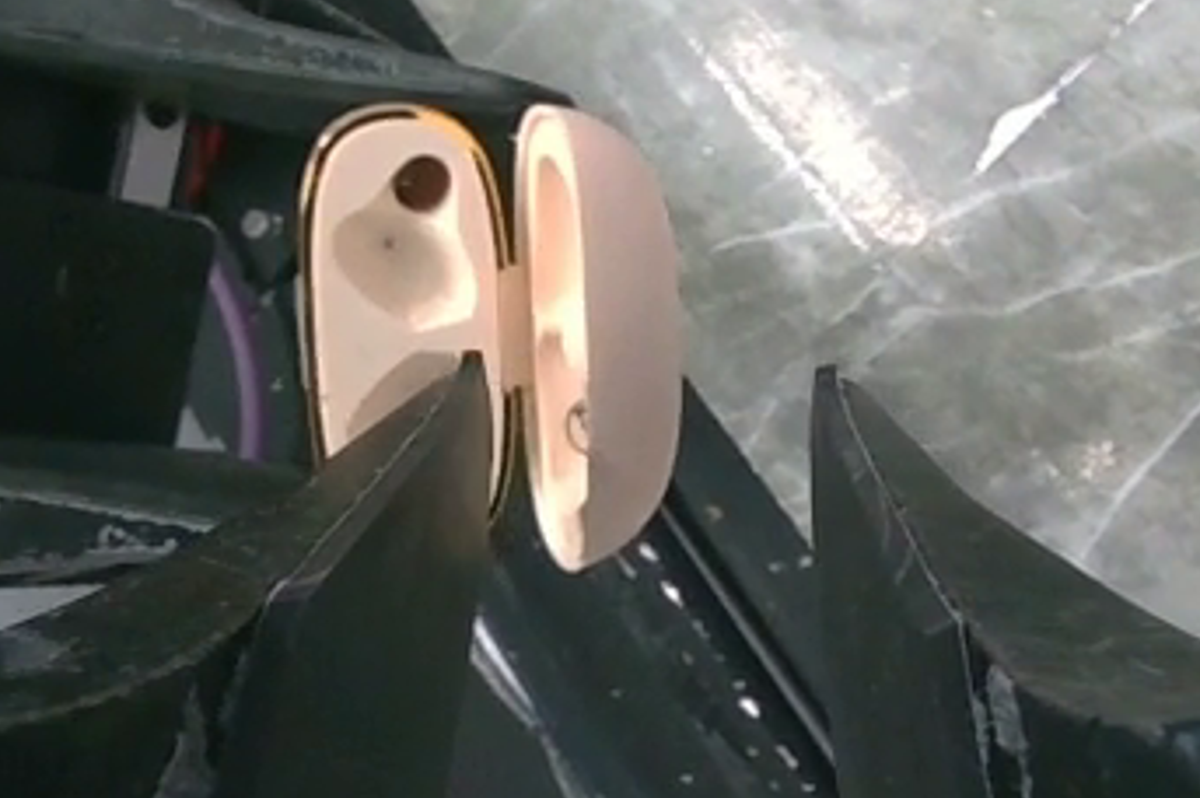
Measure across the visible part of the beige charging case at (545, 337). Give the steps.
Physical size: about 4.3 cm
Edges: (306, 337), (680, 337)
Apparent size = 680 - 306 = 374 px
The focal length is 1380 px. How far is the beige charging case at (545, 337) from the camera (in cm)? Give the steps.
Depth = focal length * physical size / apparent size = 1380 * 4.3 / 374 = 15.9 cm
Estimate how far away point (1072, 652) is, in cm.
7.6
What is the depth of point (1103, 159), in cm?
33.5
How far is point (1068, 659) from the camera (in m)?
0.074
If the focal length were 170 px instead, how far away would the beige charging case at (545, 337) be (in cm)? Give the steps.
Depth = focal length * physical size / apparent size = 170 * 4.3 / 374 = 2.0 cm
